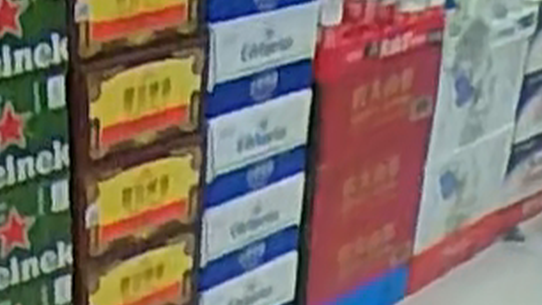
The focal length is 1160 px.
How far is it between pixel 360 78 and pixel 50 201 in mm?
873

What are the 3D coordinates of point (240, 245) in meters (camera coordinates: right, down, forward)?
(-0.063, 0.190, 2.372)

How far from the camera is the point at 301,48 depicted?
2311 millimetres

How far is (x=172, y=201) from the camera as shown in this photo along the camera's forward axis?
2.13 metres

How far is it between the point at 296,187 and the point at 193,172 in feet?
1.15

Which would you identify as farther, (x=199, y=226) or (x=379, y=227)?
(x=379, y=227)

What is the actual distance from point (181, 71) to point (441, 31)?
0.80 meters

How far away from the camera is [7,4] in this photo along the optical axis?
69.72 inches

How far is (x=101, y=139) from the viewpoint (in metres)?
2.02

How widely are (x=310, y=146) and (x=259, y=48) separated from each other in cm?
26.7

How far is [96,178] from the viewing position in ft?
6.66

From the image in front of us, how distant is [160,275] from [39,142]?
0.45m

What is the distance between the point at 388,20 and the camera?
102.45 inches

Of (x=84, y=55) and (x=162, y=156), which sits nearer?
(x=84, y=55)

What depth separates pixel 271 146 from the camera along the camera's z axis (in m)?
2.37

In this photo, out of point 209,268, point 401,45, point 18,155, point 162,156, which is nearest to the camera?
point 18,155

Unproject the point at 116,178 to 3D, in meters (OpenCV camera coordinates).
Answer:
(-0.274, 0.045, 2.046)

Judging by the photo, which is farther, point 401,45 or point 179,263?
point 401,45

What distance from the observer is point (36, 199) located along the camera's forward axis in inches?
76.38

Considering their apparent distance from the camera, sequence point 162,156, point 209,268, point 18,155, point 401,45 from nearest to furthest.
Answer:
point 18,155 < point 162,156 < point 209,268 < point 401,45

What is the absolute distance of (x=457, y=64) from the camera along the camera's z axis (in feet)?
9.37

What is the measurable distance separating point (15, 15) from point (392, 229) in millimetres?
1325

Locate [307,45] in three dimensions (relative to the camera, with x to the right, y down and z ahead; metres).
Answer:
(0.071, -0.212, 2.326)
